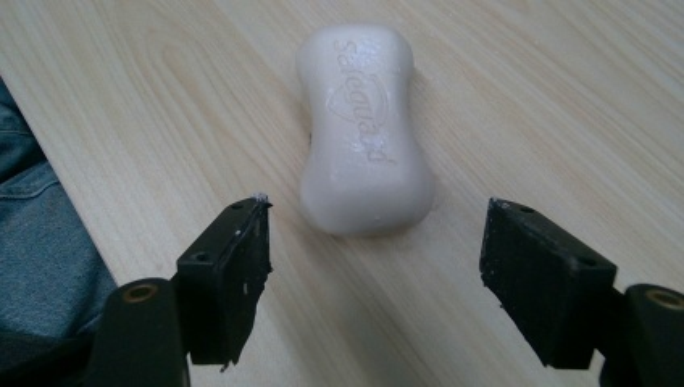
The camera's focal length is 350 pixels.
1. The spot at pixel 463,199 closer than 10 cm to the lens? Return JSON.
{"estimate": false}
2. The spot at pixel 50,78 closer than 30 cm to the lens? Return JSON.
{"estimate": true}
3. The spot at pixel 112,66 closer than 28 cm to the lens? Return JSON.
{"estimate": true}
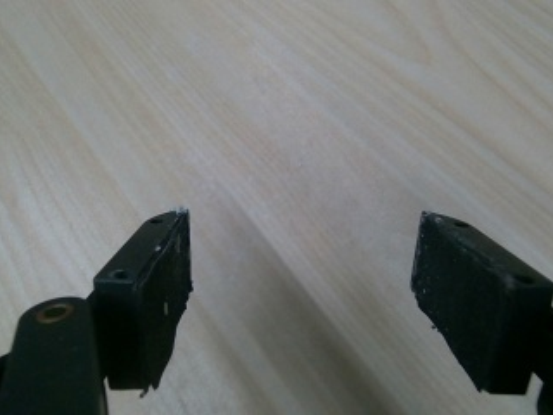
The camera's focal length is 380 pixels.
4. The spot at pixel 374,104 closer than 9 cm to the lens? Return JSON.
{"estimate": false}
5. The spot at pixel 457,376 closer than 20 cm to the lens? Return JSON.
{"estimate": true}
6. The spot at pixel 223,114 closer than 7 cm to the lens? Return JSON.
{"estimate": false}
